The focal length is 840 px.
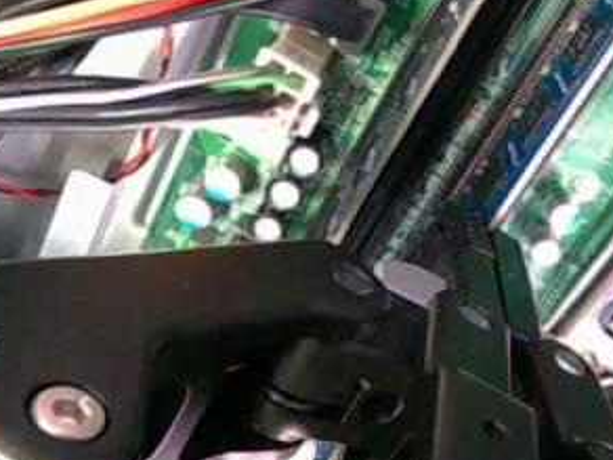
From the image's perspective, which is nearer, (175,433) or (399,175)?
(175,433)

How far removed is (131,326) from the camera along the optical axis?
0.296 feet

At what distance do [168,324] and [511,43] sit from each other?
0.101 meters

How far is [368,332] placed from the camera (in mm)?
117

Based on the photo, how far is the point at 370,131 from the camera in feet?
0.562

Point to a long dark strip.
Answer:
(458,51)

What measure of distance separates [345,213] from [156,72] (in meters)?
0.056

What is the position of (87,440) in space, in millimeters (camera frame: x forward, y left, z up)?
(74, 19, -18)

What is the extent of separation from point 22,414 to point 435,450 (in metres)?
0.040

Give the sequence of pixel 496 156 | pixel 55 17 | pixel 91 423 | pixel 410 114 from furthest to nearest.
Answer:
pixel 496 156, pixel 410 114, pixel 55 17, pixel 91 423

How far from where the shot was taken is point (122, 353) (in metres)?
0.086

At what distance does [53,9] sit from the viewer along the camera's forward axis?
12.5 cm

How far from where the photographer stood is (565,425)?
10.8 cm

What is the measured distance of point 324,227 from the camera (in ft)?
0.579

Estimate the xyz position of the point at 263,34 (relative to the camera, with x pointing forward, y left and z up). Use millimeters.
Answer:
(172, 8, 38)

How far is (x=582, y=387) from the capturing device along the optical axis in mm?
122

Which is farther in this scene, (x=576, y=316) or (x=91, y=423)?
(x=576, y=316)

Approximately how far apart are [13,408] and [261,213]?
110 millimetres
